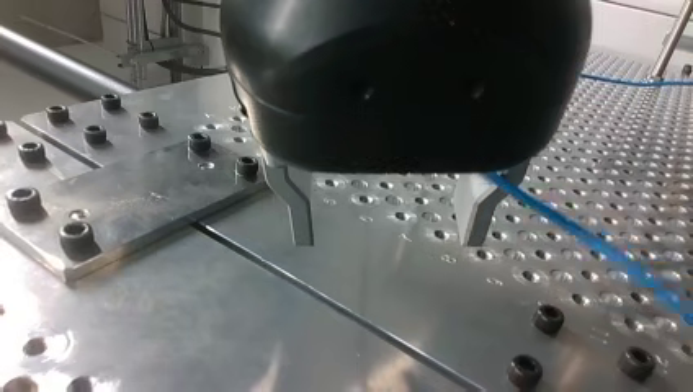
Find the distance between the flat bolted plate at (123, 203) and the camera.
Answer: 19.1 cm
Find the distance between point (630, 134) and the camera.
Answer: 38.3 cm
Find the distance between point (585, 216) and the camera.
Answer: 25.5 cm
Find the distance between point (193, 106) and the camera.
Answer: 29.2 cm
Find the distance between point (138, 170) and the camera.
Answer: 21.2 cm
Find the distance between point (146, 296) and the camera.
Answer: 15.8 cm
